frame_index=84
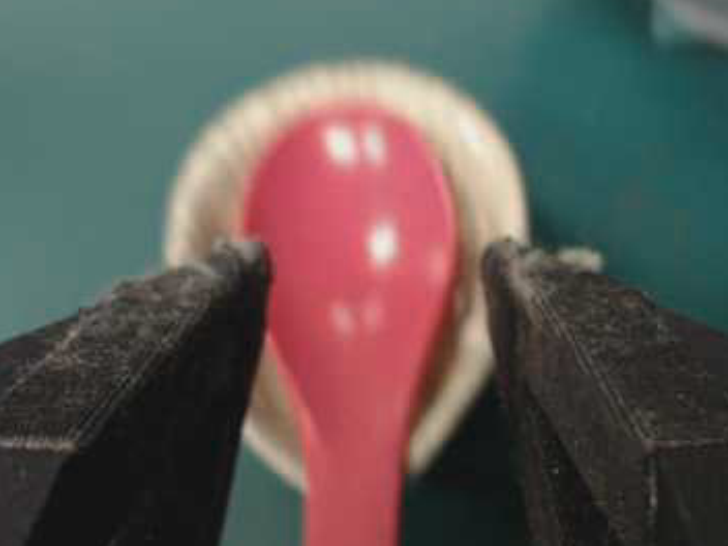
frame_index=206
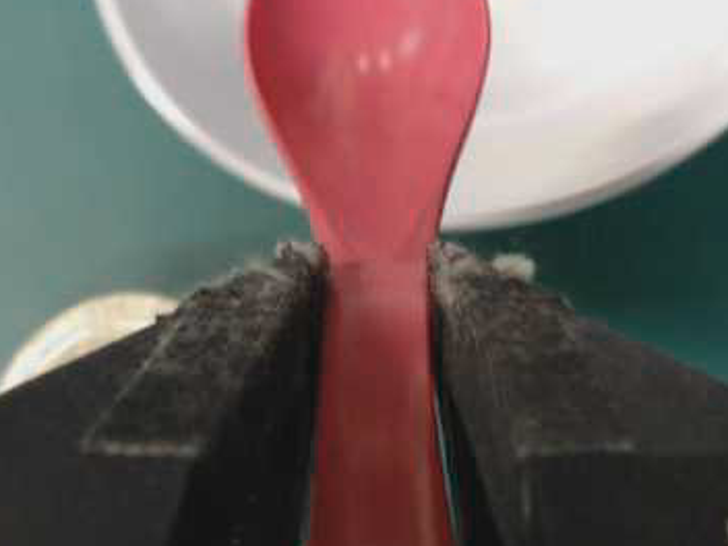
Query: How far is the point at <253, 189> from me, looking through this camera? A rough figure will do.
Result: ~13 inches.
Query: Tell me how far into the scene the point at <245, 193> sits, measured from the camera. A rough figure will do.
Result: ~13 inches.
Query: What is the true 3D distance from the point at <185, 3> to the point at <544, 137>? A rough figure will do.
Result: ~3 inches.
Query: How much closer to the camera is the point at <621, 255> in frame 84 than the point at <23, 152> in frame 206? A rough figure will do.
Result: 3 inches.
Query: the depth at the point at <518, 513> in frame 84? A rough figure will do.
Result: ~9 inches.
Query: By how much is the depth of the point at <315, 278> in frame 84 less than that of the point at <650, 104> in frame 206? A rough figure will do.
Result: 2 inches.
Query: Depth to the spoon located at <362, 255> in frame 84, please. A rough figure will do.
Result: ~9 inches.
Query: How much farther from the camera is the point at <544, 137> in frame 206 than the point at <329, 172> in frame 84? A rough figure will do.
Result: 2 inches.
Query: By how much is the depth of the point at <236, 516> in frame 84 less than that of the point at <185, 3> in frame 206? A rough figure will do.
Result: 2 inches.
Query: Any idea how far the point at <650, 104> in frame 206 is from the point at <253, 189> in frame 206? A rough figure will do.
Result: ~4 inches.
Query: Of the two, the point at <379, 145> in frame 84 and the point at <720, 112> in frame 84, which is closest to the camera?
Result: The point at <379, 145> in frame 84.
